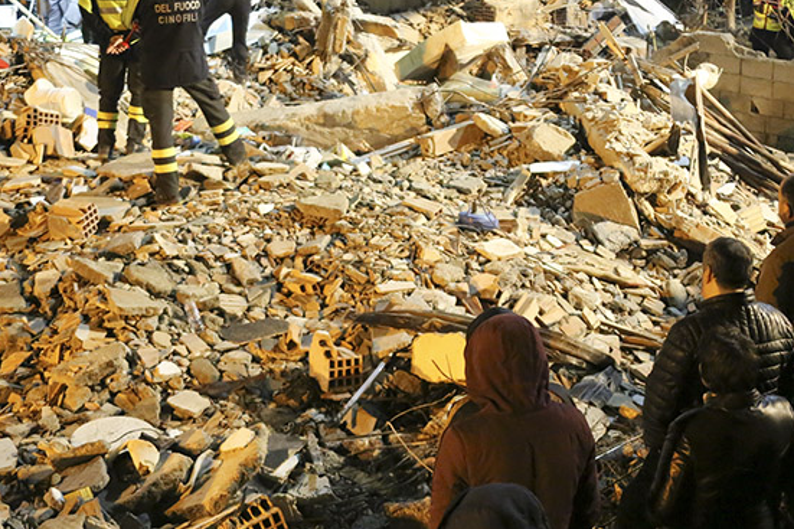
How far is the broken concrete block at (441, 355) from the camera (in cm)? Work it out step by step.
Edges: (410, 359), (465, 359)
Physical span ~ 28.4 cm
Apparent span = 465 - 410 = 55 px
Focal length ~ 1110 px
Distance = focal length * physical span / apparent span = 1110 * 28.4 / 55 = 573.2 cm
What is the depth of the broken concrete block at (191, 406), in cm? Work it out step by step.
Edges: (167, 403), (211, 403)
Physical span ~ 22.9 cm
Apparent span = 211 - 167 = 44 px
Distance = focal length * physical span / apparent span = 1110 * 22.9 / 44 = 577.7 cm
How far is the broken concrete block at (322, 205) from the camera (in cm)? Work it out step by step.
Edges: (296, 208), (349, 203)
Physical span ~ 35.9 cm
Apparent span = sqrt((349 - 296)**2 + (208 - 203)**2) = 53 px
Distance = focal length * physical span / apparent span = 1110 * 35.9 / 53 = 751.9 cm
